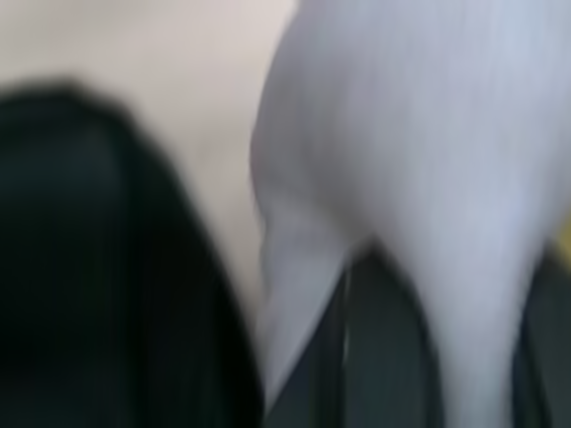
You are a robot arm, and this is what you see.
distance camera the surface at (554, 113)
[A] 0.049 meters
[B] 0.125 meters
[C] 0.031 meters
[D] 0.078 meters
D
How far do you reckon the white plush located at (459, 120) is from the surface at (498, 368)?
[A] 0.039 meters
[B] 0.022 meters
B
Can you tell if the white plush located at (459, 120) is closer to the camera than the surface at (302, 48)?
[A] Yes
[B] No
A
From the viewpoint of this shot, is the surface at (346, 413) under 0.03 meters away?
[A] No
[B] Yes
A
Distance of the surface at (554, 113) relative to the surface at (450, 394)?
0.029 meters
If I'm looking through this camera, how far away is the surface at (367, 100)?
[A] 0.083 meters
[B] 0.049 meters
A
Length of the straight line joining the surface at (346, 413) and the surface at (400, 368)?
0.006 meters
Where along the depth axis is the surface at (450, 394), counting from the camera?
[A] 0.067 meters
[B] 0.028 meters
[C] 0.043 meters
A
